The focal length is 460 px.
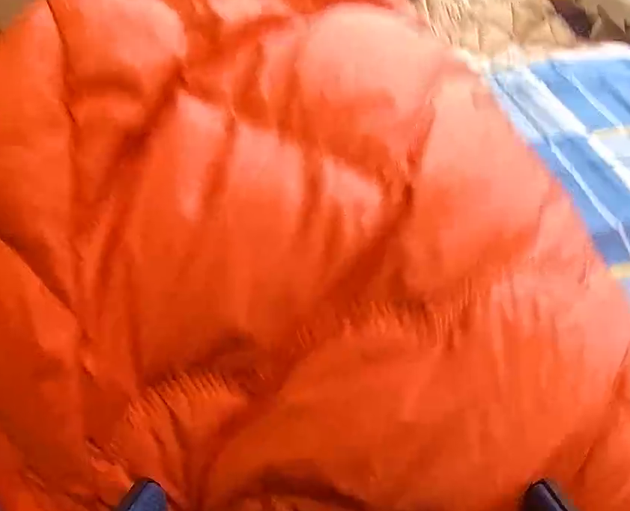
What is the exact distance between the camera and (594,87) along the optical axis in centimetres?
41.6

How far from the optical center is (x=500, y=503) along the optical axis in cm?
8.9

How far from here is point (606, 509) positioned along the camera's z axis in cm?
8.6

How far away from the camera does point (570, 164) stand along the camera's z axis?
33.3 centimetres

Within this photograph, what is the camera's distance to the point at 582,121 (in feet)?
1.23

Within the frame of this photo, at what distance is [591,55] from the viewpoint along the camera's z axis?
1.553 ft

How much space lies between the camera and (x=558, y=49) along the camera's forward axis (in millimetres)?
765

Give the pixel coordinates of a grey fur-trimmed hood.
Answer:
[497,16]

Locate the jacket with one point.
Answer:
(272, 278)
